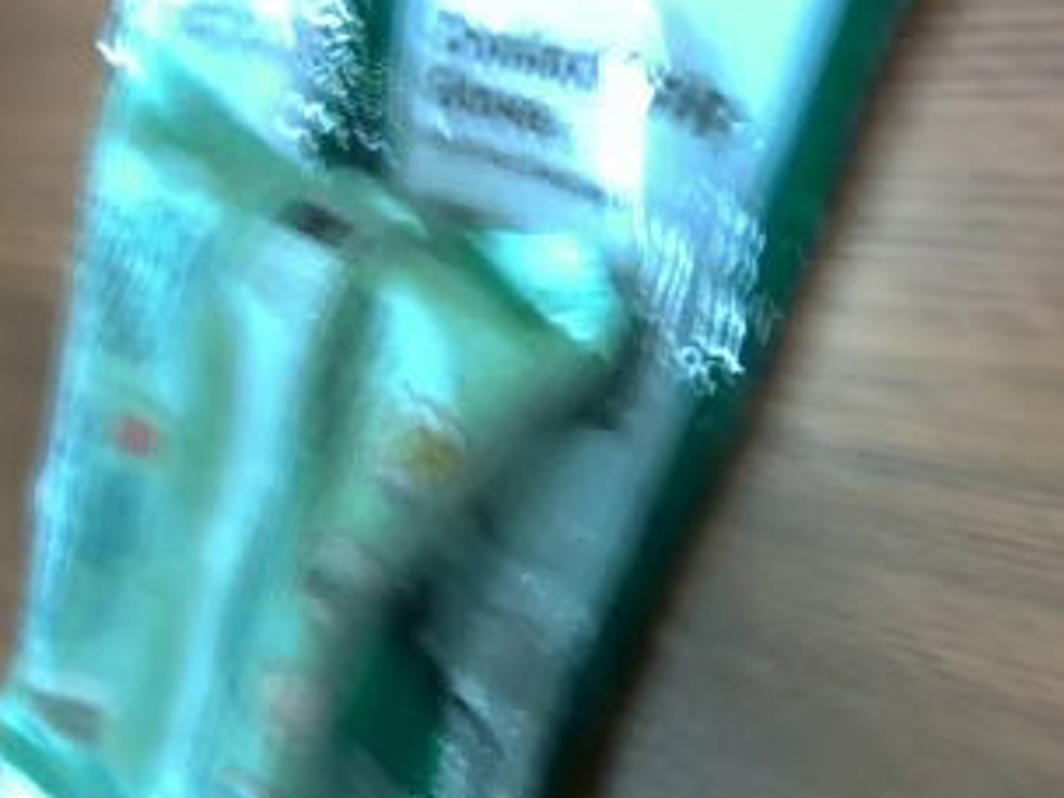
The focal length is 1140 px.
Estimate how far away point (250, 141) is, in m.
0.158
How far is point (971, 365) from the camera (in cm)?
13.0
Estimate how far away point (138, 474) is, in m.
0.154
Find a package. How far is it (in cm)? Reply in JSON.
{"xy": [586, 85], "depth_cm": 14.0}
